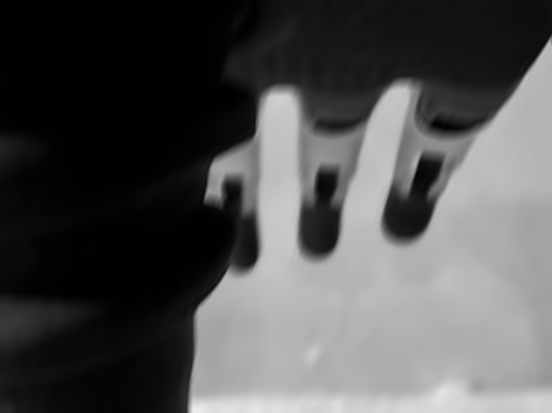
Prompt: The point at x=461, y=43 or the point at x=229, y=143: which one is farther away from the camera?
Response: the point at x=461, y=43

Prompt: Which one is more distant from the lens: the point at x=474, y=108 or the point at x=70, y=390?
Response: the point at x=474, y=108

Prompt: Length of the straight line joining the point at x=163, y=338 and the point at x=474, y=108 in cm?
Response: 7.7 centimeters

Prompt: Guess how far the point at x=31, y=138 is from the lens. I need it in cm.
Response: 4.7 centimeters

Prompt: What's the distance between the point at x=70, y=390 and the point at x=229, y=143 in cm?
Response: 3.4 centimeters

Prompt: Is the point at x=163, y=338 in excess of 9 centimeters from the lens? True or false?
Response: false

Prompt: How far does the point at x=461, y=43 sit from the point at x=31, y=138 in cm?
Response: 6.7 centimeters

